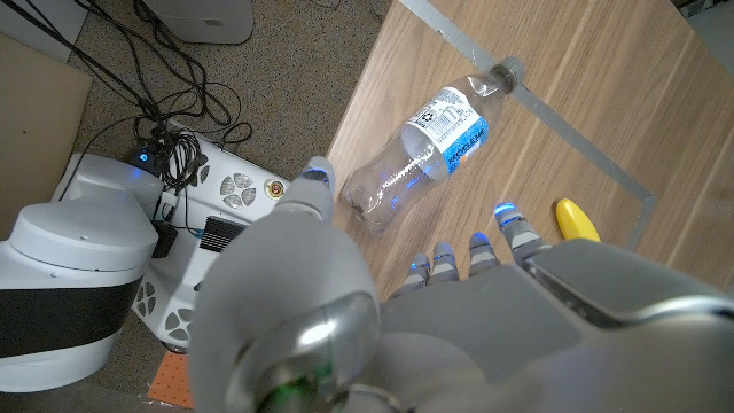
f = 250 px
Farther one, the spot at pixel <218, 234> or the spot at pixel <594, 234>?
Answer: The spot at pixel <218, 234>
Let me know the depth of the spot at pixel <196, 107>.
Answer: 96.8 cm
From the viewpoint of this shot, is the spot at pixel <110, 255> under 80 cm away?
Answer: Yep
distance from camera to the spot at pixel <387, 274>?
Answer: 30.2 cm
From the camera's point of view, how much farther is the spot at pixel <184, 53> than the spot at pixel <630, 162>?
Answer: 56.4 cm
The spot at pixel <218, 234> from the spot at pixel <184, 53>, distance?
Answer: 66.5 cm
